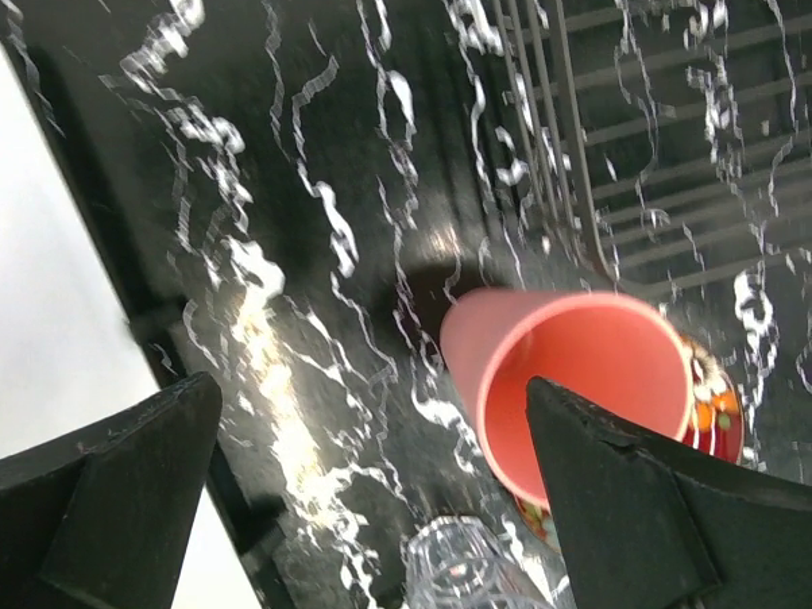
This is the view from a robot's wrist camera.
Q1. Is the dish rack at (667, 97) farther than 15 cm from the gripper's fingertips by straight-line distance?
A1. yes

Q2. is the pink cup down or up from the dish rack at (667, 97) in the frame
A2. down

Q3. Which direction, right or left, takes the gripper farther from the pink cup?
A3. left

